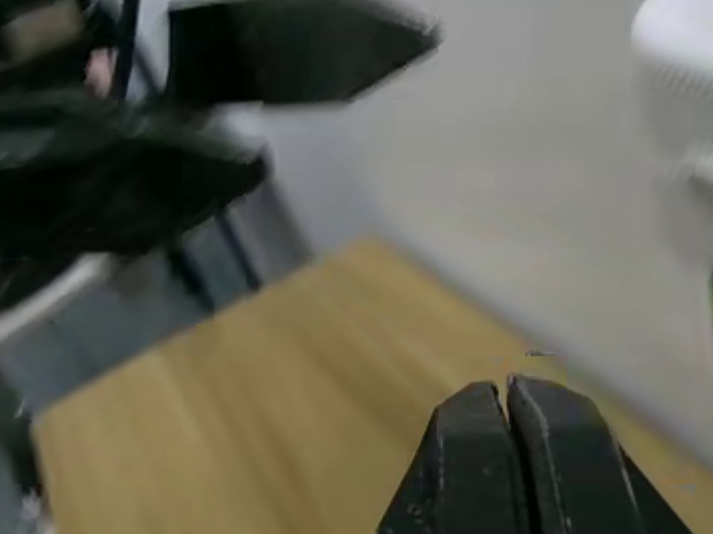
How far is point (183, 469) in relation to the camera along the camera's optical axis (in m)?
0.555

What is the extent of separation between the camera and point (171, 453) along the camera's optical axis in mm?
576

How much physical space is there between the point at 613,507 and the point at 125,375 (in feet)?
2.169

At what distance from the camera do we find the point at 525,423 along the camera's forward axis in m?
0.080

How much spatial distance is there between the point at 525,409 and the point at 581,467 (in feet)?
0.042

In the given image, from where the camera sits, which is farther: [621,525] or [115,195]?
[115,195]

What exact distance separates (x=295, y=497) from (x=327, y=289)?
0.782 feet

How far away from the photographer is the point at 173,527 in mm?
505

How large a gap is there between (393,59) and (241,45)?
0.122ft

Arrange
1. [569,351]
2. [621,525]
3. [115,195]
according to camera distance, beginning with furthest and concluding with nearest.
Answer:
[569,351]
[115,195]
[621,525]

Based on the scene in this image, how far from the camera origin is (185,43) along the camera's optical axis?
0.184m

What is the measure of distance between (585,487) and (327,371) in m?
0.530

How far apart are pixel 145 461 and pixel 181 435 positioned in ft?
0.102

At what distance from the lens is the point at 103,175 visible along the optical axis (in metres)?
0.150

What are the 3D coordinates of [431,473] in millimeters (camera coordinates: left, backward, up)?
(-7, -74, -20)

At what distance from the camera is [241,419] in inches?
22.84

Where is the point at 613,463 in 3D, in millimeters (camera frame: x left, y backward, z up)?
(-25, -71, -19)

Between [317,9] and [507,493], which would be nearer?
[507,493]

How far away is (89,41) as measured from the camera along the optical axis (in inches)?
7.70

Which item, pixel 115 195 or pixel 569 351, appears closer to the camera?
pixel 115 195

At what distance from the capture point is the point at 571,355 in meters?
0.500

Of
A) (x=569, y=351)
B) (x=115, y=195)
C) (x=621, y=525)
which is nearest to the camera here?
(x=621, y=525)

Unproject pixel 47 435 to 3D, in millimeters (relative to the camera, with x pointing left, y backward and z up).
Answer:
(247, -643, -136)
